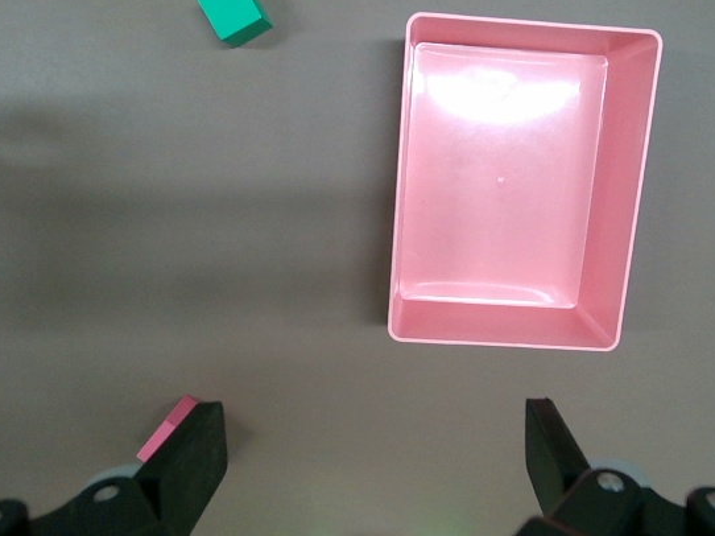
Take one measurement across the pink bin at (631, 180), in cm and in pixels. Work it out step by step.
Actual size ~ 25.7 cm
Opposite edges: (398, 176), (640, 193)
Size in pixels = sqrt((640 - 398)**2 + (193 - 176)**2) = 243 px
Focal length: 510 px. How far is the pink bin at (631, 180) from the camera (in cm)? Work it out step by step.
Depth = focal length * actual size / size in pixels = 510 * 25.7 / 243 = 53.9 cm
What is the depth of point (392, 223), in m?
0.604
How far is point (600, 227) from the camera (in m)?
0.581
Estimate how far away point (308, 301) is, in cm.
62.1
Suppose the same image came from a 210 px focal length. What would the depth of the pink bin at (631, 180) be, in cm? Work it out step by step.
Depth = focal length * actual size / size in pixels = 210 * 25.7 / 243 = 22.2 cm
